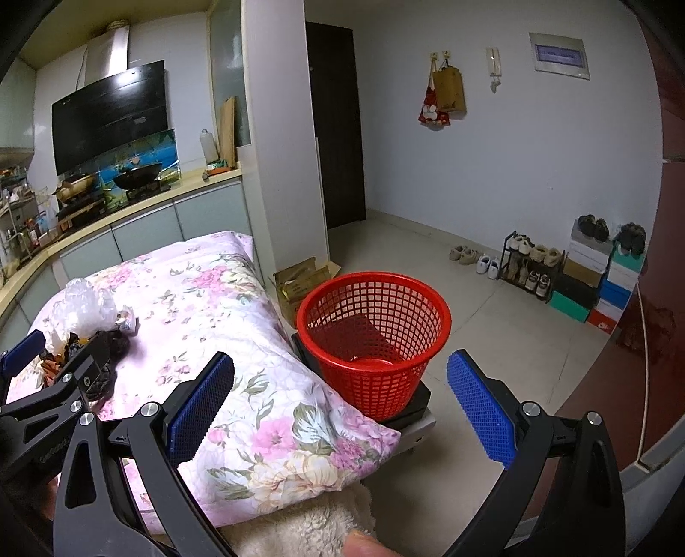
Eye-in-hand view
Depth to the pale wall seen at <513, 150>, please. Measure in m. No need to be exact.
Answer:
1.28 meters
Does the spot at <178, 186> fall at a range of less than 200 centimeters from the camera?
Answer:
yes
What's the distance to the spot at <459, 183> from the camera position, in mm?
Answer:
1744 millimeters
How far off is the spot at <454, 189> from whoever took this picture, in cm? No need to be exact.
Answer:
181 centimeters
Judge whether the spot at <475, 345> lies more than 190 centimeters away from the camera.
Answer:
no
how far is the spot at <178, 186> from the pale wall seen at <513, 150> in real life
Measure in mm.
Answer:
2013 millimeters
